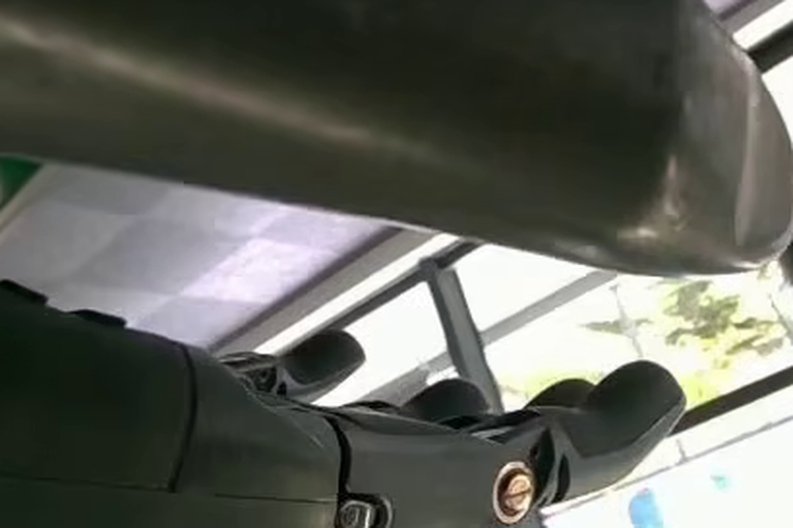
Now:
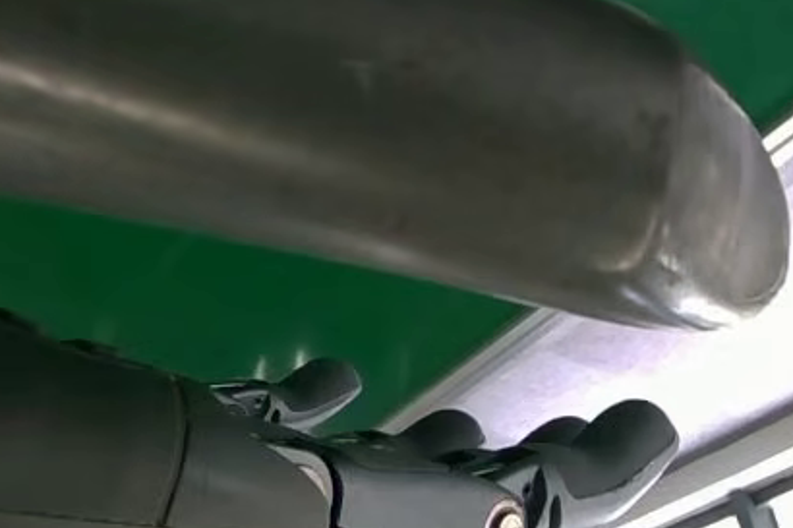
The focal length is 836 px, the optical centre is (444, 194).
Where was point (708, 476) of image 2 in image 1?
[401, 249]
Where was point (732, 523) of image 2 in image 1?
[423, 287]
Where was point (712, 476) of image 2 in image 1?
[404, 248]
